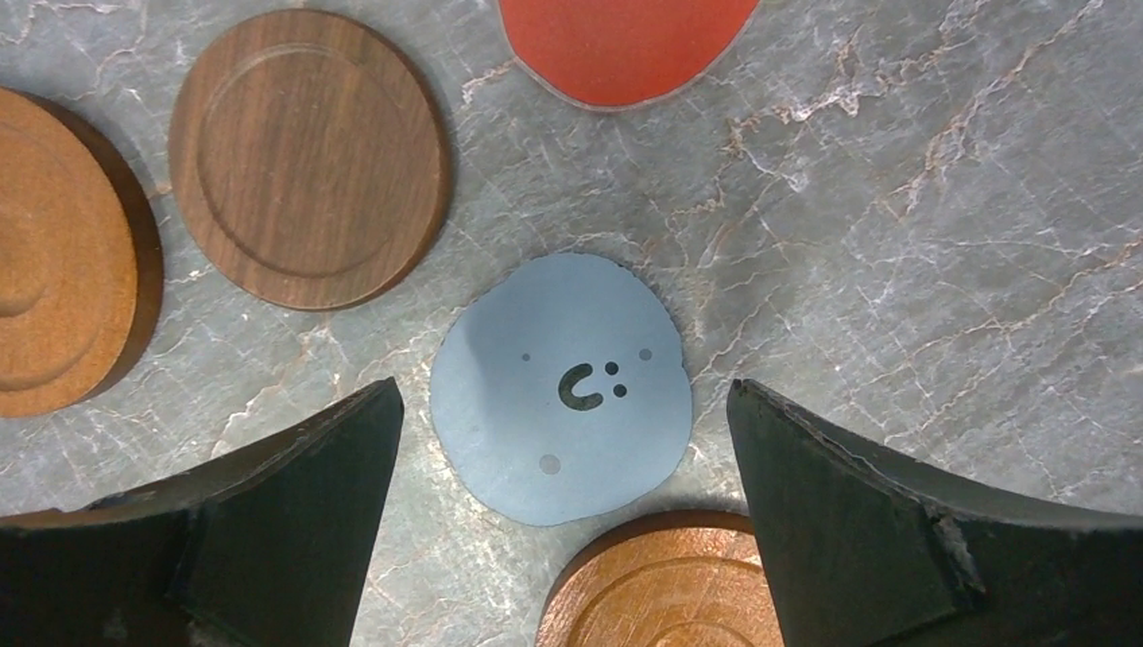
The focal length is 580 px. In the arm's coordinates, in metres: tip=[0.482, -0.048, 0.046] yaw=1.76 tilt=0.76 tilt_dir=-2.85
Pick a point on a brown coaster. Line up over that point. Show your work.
Brown coaster: at (312, 178)
Going straight down, the gripper lands at: (574, 365)
Gap right in the picture ~ -0.080 m
Gap up in the picture ~ 0.058 m
Picture right, in the arm's axes = (cos(yaw), sin(yaw)) = (cos(1.76), sin(1.76)) = (-0.188, 0.982)
Picture up, in the arm's axes = (-sin(yaw), cos(yaw)) = (-0.982, -0.188)
Move = gap right * picture right + gap up * picture up = -0.080 * (-0.188, 0.982) + 0.058 * (-0.982, -0.188) = (-0.042, -0.089) m
Target = tip + move = (0.482, -0.048) + (-0.042, -0.089) = (0.440, -0.137) m
Distance to move = sqrt((-0.042)**2 + (-0.089)**2) = 0.098 m
Lined up to begin with (within 0.02 m)? 0.098 >= 0.02, so no
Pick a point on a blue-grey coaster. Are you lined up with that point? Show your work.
Blue-grey coaster: at (561, 384)
Going straight down, the gripper lands at: (574, 365)
Gap right in the picture ~ -0.003 m
Gap up in the picture ~ -0.006 m
Picture right, in the arm's axes = (cos(yaw), sin(yaw)) = (cos(1.76), sin(1.76)) = (-0.188, 0.982)
Picture up, in the arm's axes = (-sin(yaw), cos(yaw)) = (-0.982, -0.188)
Move = gap right * picture right + gap up * picture up = -0.003 * (-0.188, 0.982) + (-0.006) * (-0.982, -0.188) = (0.006, -0.002) m
Target = tip + move = (0.482, -0.048) + (0.006, -0.002) = (0.488, -0.050) m
Distance to move = sqrt(0.006**2 + (-0.002)**2) = 0.006 m
Lined up (within 0.02 m)? 0.006 < 0.02, so yes
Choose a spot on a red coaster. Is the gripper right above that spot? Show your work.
Red coaster: at (616, 50)
Going straight down, the gripper lands at: (574, 365)
Gap right in the picture ~ 0.013 m
Gap up in the picture ~ 0.092 m
Picture right, in the arm's axes = (cos(yaw), sin(yaw)) = (cos(1.76), sin(1.76)) = (-0.188, 0.982)
Picture up, in the arm's axes = (-sin(yaw), cos(yaw)) = (-0.982, -0.188)
Move = gap right * picture right + gap up * picture up = 0.013 * (-0.188, 0.982) + 0.092 * (-0.982, -0.188) = (-0.093, -0.005) m
Target = tip + move = (0.482, -0.048) + (-0.093, -0.005) = (0.389, -0.053) m
Distance to move = sqrt((-0.093)**2 + (-0.005)**2) = 0.093 m
Lined up (within 0.02 m)? 0.093 >= 0.02, so no
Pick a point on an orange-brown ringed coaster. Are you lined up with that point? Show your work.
Orange-brown ringed coaster: at (81, 252)
Going straight down, the gripper lands at: (574, 365)
Gap right in the picture ~ -0.159 m
Gap up in the picture ~ 0.036 m
Picture right, in the arm's axes = (cos(yaw), sin(yaw)) = (cos(1.76), sin(1.76)) = (-0.188, 0.982)
Picture up, in the arm's axes = (-sin(yaw), cos(yaw)) = (-0.982, -0.188)
Move = gap right * picture right + gap up * picture up = -0.159 * (-0.188, 0.982) + 0.036 * (-0.982, -0.188) = (-0.005, -0.163) m
Target = tip + move = (0.482, -0.048) + (-0.005, -0.163) = (0.477, -0.211) m
Distance to move = sqrt((-0.005)**2 + (-0.163)**2) = 0.163 m
Lined up (within 0.02 m)? 0.163 >= 0.02, so no
